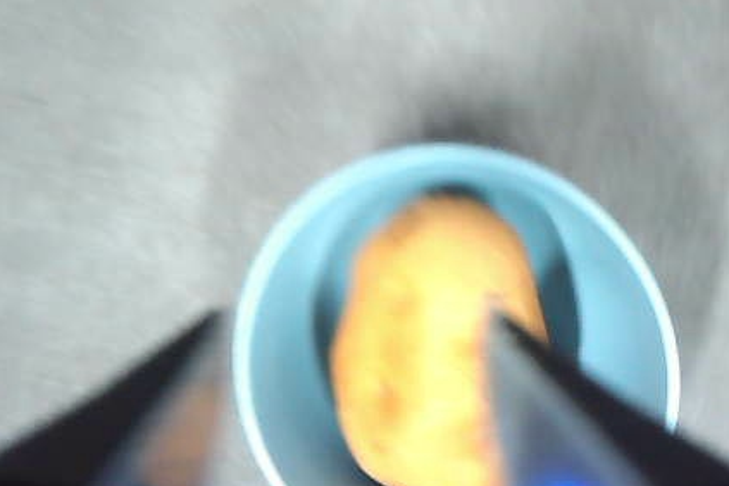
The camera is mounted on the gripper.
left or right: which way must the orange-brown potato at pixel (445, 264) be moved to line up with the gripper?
left
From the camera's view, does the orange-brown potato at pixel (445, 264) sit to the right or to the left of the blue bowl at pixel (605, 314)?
left
